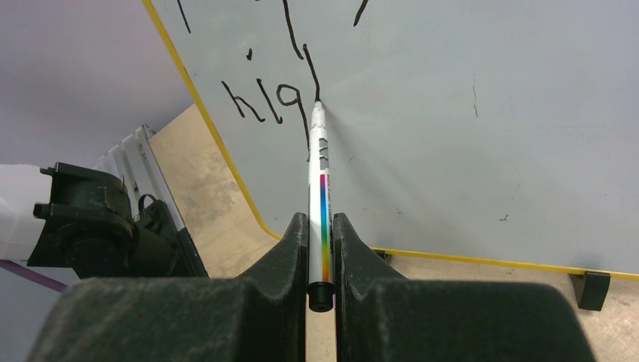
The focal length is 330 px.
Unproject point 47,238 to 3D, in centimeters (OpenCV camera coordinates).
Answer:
(-22.2, 4.2, 25.9)

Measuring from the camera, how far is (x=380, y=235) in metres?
0.28

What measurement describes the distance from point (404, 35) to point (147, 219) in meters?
0.39

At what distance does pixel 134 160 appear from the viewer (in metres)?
0.54

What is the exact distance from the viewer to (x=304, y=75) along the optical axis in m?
0.21

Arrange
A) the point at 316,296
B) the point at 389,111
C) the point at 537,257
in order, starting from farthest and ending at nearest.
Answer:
the point at 537,257
the point at 389,111
the point at 316,296

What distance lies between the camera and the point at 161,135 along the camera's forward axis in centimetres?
55.5

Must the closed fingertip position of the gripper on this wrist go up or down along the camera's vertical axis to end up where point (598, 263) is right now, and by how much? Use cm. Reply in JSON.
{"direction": "down", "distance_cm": 2.6}

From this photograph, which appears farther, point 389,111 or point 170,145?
point 170,145

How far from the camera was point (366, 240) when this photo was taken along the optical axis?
28.7cm

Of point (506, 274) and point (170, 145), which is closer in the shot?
point (506, 274)

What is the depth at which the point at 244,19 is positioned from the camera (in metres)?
0.20

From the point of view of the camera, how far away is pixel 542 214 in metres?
0.21

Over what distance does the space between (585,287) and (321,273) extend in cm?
20.6

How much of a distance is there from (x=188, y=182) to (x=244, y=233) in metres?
0.14

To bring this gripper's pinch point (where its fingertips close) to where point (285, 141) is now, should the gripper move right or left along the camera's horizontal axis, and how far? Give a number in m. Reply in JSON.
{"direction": "left", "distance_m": 0.028}

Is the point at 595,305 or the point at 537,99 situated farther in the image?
the point at 595,305

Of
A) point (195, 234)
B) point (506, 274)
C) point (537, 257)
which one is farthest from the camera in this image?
point (195, 234)

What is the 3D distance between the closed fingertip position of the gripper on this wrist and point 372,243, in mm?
147

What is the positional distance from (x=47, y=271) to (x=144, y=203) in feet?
0.51

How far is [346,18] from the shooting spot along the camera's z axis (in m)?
0.18

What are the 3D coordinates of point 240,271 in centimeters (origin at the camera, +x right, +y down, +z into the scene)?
(-9.2, 9.3, 35.6)

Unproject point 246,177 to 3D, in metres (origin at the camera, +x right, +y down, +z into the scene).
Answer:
(-0.071, -0.007, 0.292)

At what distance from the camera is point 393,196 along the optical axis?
24.4 cm

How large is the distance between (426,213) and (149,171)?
441 millimetres

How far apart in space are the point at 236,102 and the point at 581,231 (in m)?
0.25

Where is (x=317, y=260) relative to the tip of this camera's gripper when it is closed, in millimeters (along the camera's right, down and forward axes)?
(-1, 1, -28)
